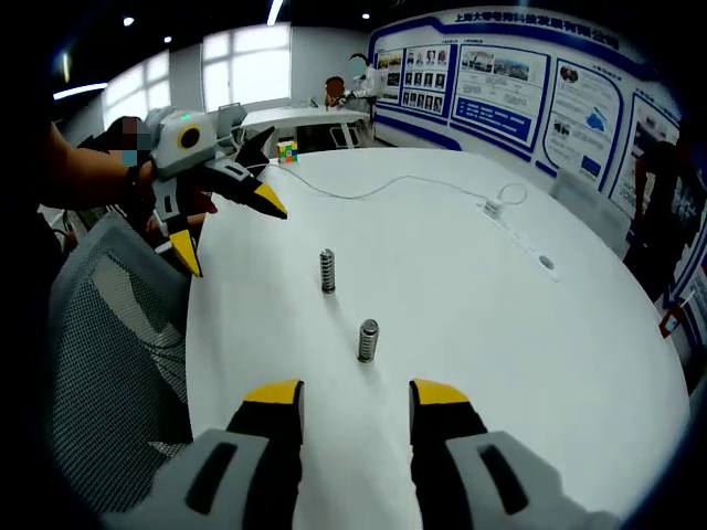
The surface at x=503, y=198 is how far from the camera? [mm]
547

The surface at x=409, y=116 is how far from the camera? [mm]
2885

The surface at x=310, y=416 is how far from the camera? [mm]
170

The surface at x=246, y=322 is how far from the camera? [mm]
234

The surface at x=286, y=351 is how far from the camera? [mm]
214

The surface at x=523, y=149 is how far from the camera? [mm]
1539

